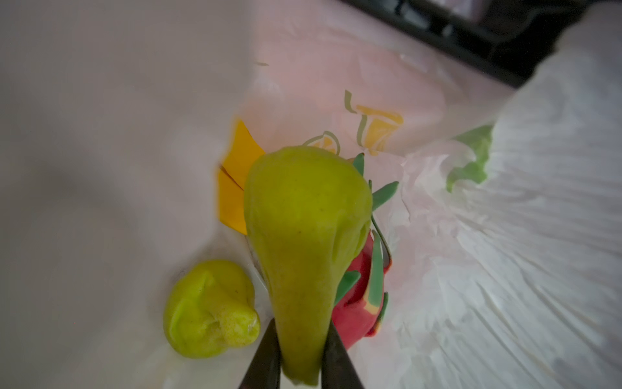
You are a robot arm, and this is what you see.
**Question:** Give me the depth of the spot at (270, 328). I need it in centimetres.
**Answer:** 8.1 centimeters

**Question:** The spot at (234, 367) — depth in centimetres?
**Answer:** 20.8 centimeters

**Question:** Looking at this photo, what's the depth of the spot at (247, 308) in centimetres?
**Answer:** 15.9 centimeters

